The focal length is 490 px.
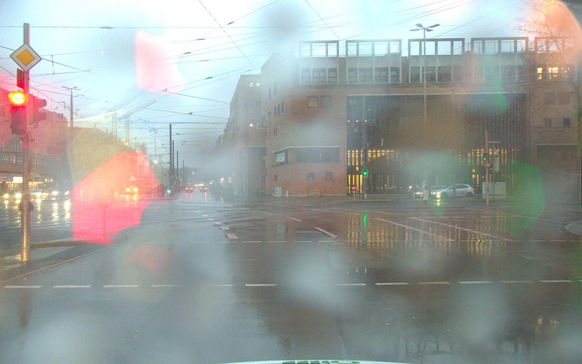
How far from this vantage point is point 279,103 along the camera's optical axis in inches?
2862

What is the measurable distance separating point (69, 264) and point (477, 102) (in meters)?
61.2

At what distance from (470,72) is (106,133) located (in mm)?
63895

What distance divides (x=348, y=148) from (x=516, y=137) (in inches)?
873

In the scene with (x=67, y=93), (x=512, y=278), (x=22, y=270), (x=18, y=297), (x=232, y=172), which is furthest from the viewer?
(x=232, y=172)

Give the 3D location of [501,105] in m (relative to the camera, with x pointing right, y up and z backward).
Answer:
(19.18, 6.50, -45.61)

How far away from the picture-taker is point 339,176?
6610 centimetres

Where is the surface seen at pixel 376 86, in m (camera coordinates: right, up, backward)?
(10.91, 11.89, -66.20)

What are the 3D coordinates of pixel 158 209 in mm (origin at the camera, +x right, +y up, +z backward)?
(-15713, -3326, -56081)

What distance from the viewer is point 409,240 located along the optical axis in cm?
4202

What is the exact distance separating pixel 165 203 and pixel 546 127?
4993 cm

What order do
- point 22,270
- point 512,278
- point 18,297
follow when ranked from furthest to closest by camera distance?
1. point 22,270
2. point 512,278
3. point 18,297

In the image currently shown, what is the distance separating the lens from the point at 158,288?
23.5 feet

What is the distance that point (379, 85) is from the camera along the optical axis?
2606 inches

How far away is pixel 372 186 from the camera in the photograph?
64755 millimetres

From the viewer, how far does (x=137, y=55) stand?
1055 centimetres

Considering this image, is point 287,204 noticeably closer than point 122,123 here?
No

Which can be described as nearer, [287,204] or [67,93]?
[67,93]

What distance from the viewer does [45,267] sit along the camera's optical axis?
9073mm

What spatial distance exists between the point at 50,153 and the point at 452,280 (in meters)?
8.17

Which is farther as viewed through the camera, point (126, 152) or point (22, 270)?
point (126, 152)

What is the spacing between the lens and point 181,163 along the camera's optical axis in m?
56.6

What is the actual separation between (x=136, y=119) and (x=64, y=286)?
14.9ft
